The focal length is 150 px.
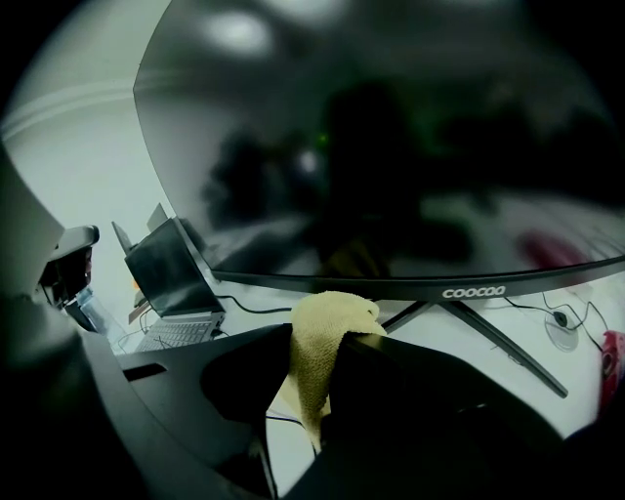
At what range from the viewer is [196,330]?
0.824 feet

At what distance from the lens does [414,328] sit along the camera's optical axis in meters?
0.154

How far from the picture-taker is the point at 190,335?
24.3 cm

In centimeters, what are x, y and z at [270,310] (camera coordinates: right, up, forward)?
(-7.7, -11.3, 26.3)

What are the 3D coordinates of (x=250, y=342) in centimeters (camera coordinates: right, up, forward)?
(-3.4, -5.2, 7.2)

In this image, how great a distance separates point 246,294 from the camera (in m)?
0.332

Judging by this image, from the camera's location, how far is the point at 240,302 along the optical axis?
315 mm

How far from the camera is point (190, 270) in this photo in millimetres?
249

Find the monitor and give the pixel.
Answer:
(391, 146)

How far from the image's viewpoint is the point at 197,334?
0.792ft

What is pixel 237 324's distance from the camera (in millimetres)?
258

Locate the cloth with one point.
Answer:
(320, 344)
